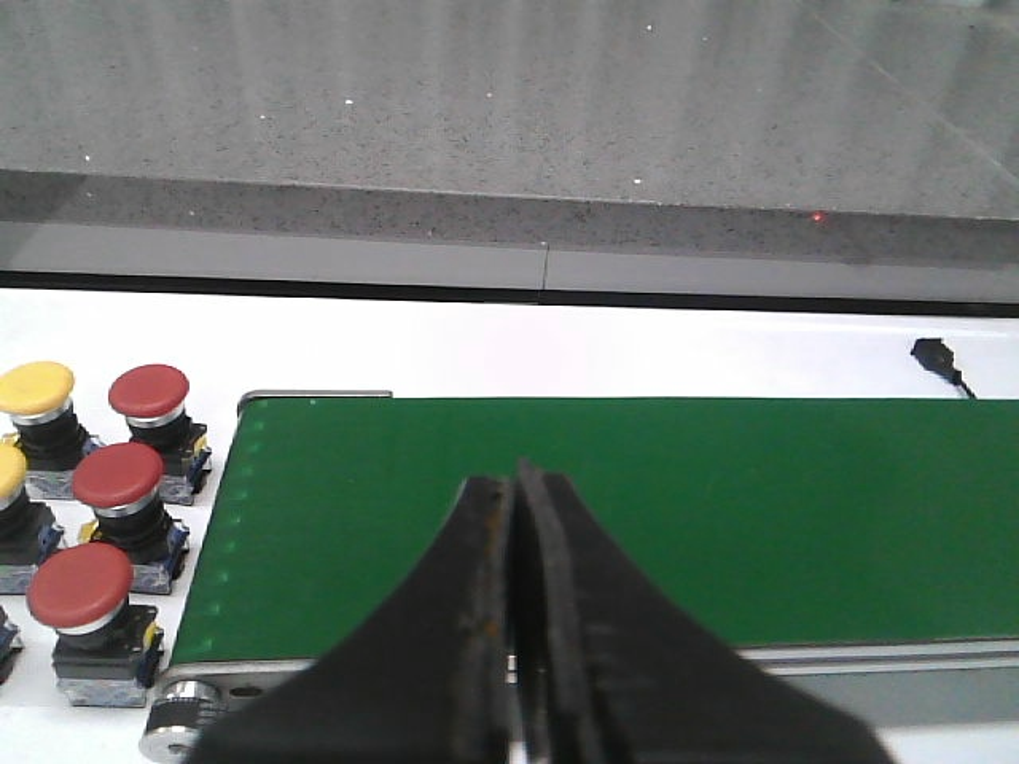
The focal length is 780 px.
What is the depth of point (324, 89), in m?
0.681
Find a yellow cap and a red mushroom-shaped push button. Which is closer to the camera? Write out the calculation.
Yellow cap: at (34, 389), depth: about 39.7 cm
Red mushroom-shaped push button: at (80, 588), depth: about 31.2 cm
Compare the depths: 31.2 < 39.7
Closer: red mushroom-shaped push button
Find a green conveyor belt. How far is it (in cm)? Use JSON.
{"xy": [798, 521], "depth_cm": 37.1}
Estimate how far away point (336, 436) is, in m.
0.394
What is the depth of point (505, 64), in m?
0.768
